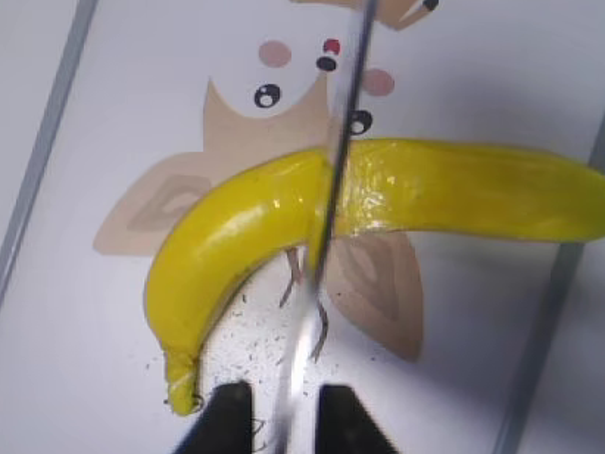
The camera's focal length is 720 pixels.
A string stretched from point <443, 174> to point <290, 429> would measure 12 centimetres.
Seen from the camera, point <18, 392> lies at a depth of 31 centimetres.
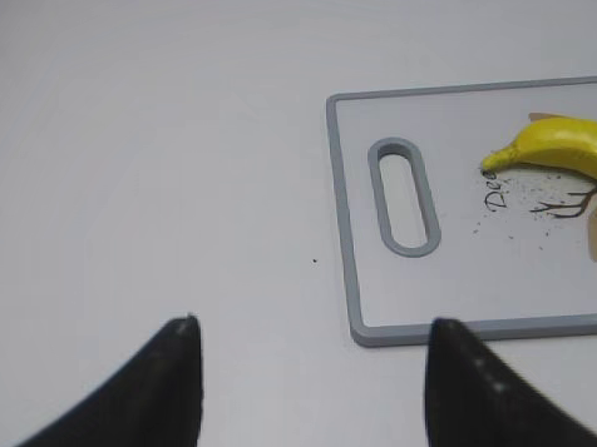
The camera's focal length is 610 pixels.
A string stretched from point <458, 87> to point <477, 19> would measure 11 centimetres.
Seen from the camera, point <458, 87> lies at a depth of 51 centimetres.
